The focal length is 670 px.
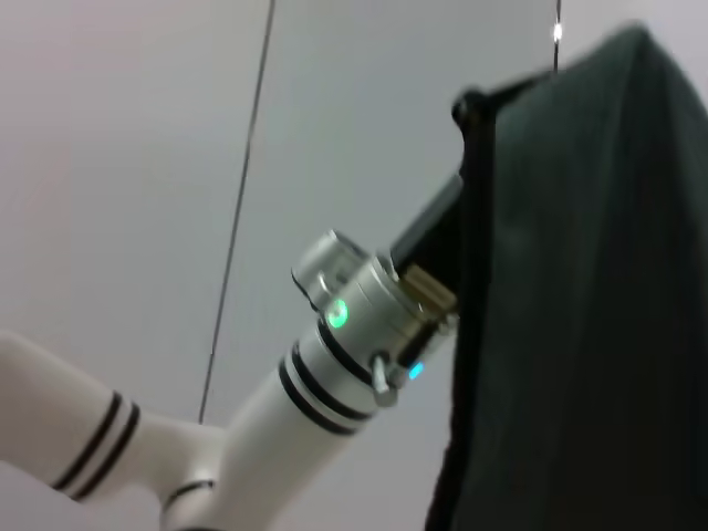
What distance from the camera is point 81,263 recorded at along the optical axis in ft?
2.511

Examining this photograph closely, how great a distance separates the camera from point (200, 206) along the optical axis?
810mm

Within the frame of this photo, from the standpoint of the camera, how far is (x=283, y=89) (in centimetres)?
84.8

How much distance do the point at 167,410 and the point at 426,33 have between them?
54.6 centimetres

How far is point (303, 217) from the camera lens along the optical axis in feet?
2.730

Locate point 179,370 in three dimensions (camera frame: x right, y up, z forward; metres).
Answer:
(-0.207, -0.117, 0.766)

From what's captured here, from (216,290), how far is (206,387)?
11.4 centimetres

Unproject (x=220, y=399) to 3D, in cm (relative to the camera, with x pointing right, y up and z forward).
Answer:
(-16.1, -15.2, 76.9)

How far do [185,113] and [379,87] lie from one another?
0.243 m

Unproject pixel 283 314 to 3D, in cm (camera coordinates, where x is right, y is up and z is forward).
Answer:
(-9.4, -5.8, 80.8)

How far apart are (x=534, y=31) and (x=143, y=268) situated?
1.807 ft

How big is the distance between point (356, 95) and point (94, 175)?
0.330 metres

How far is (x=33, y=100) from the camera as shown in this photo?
2.600 feet

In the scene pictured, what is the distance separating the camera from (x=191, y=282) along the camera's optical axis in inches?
31.12

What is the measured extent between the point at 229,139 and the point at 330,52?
170mm

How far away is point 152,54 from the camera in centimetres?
83.1

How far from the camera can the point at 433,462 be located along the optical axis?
2.612 ft

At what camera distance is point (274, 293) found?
0.810 metres
